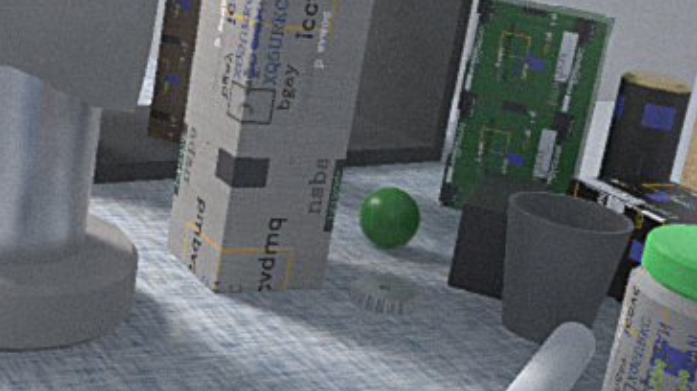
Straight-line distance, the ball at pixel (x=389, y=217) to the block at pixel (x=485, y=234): 7.4 cm.
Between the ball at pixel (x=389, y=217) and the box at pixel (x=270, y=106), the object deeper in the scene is the ball.
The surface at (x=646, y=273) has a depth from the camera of 49.6 cm.
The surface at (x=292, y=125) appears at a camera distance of 68.2 cm.
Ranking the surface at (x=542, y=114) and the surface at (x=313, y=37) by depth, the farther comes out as the surface at (x=542, y=114).
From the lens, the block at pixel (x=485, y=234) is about 76.2 cm away.
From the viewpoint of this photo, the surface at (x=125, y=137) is 92.9 cm away.
